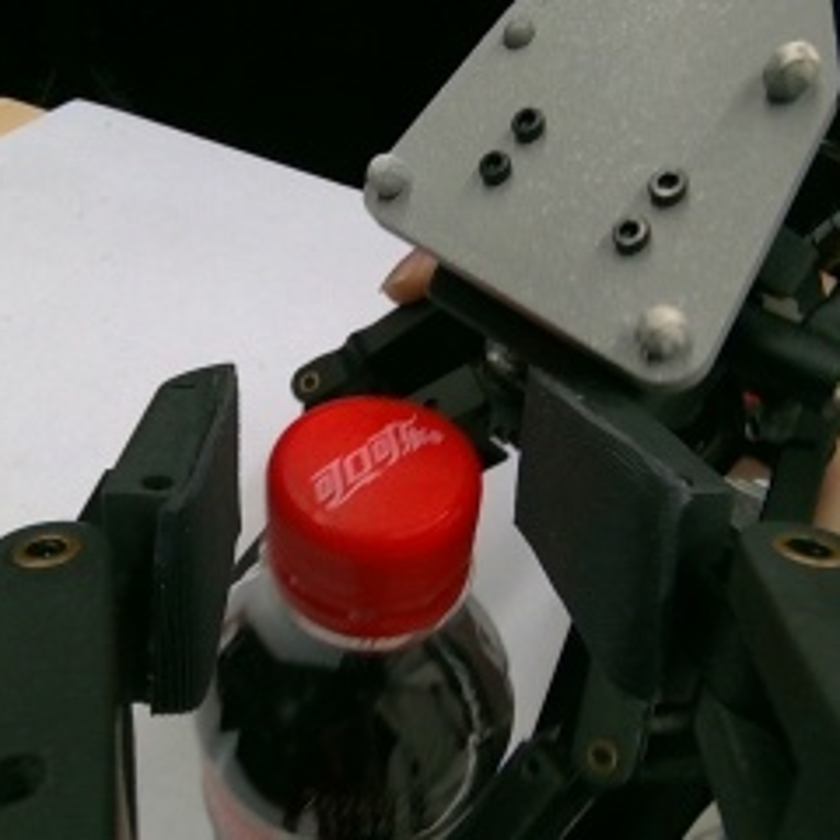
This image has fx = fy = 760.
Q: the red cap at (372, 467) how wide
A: 1.1 in
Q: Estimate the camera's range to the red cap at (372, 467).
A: 4.2 in
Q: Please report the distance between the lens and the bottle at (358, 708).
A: 5.0 in
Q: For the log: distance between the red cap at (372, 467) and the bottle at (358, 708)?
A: 1.8 in
